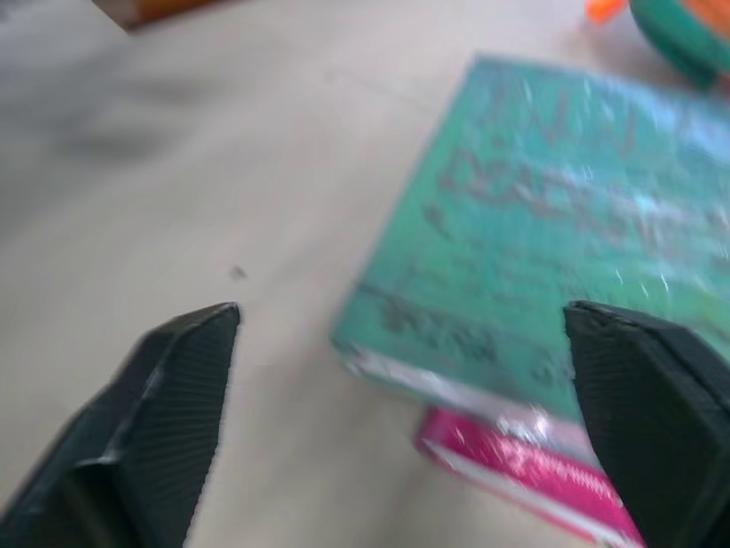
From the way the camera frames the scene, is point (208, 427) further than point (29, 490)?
Yes

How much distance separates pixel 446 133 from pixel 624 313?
0.19 metres

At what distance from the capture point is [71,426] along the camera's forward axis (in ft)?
0.20

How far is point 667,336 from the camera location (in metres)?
0.07

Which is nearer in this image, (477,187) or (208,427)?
(208,427)

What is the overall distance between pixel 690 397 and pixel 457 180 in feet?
0.58

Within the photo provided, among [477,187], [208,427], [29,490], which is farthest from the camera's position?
[477,187]

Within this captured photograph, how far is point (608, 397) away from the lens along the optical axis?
81mm

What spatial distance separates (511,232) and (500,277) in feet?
0.09

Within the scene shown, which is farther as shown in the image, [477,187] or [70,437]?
[477,187]

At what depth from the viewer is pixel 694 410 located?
6.0 centimetres

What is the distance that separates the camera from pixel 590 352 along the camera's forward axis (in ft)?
0.29

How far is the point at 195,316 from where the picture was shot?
0.09 metres

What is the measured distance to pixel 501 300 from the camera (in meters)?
0.18

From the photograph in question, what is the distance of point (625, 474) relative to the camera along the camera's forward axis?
0.247 feet

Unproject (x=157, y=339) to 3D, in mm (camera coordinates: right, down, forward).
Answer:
(-34, 11, 75)

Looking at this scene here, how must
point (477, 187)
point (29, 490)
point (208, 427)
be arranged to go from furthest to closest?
point (477, 187)
point (208, 427)
point (29, 490)

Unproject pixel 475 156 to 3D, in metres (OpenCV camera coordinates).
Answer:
(0.061, -0.063, 0.237)

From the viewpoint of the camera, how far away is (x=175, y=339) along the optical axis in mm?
74

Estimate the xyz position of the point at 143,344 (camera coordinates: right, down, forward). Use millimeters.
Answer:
(-36, 12, 75)

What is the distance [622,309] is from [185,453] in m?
0.08

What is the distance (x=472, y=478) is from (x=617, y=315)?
0.12 meters

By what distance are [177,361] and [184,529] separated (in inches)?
1.03
